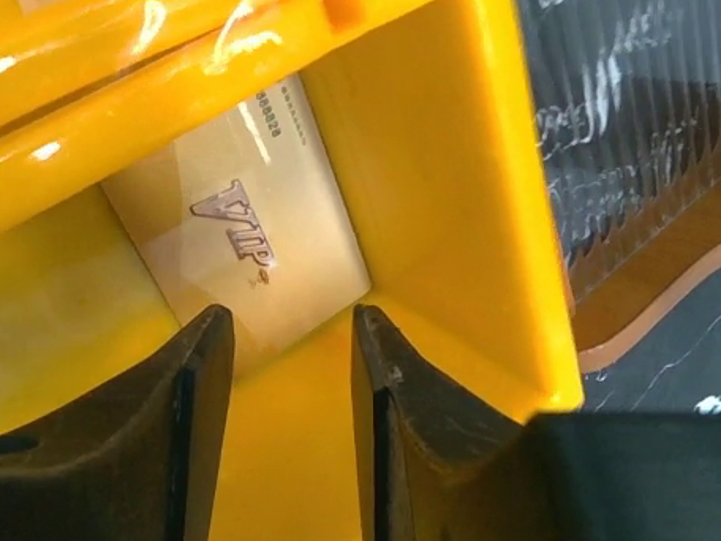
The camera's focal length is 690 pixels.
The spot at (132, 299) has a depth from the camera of one hundred seventy-eight millimetres.
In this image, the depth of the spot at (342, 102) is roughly one hundred seventy millimetres.
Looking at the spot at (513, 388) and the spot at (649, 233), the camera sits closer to the spot at (513, 388).
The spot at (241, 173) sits one hundred eighty-two millimetres from the camera.
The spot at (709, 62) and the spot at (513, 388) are one hundred eighty-four millimetres apart.
